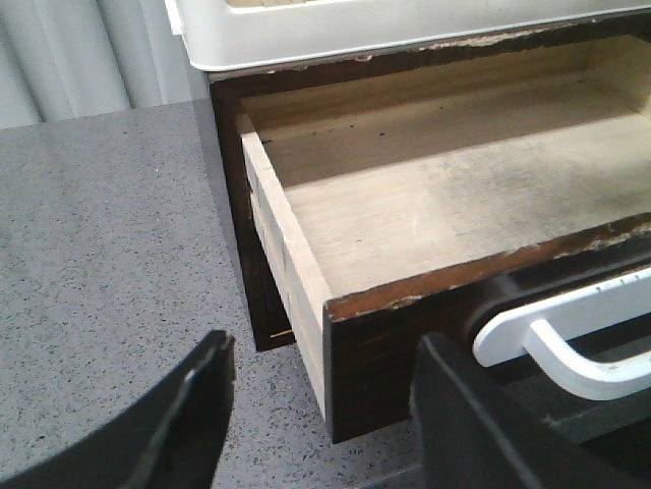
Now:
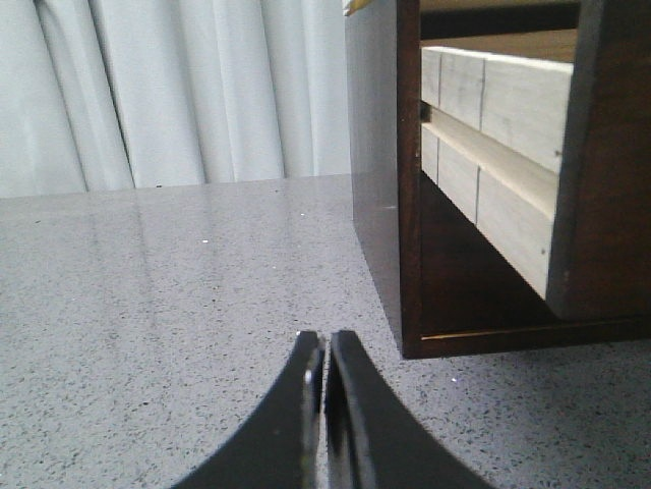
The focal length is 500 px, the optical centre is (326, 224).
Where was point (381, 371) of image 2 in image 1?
[241, 368]
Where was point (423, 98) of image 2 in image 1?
[249, 178]
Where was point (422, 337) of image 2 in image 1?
[271, 335]
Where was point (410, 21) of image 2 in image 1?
[228, 119]
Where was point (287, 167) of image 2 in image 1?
[131, 96]
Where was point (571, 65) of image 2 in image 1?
[322, 329]
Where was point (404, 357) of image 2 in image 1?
[258, 350]
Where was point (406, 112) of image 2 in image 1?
[235, 189]
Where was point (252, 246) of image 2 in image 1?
[110, 221]
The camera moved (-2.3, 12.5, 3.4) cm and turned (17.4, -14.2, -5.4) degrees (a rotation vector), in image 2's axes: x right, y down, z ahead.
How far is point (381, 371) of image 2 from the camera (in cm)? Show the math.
Same point in image 1: (241, 368)
Lens distortion: small
With the camera's turn undone = (241, 368) rotated by (-17.4, 14.2, 5.4) degrees = (341, 547)
Parallax in y = 547 - 371 = 176 px
Pixels from centre = 547 - 224 = 323 px
Depth = (focal length · move down - pixels from centre · move ahead) / parallax = (500 · 12.5 - 323 · 3.4) / 176 = (6250 - 1098.2) / 176 = 5151.8 / 176 = 29.3 cm
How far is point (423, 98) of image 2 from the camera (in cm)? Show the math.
Same point in image 1: (249, 178)
Lens distortion: small
With the camera's turn undone = (249, 178) rotated by (-17.4, 14.2, 5.4) degrees = (372, 331)
Parallax in y = 331 - 98 = 233 px
Pixels from centre = 331 - 224 = 107 px
Depth = (focal length · move down - pixels from centre · move ahead) / parallax = (500 · 12.5 - 107 · 3.4) / 233 = (6250 - 363.8) / 233 = 5886.2 / 233 = 25.3 cm
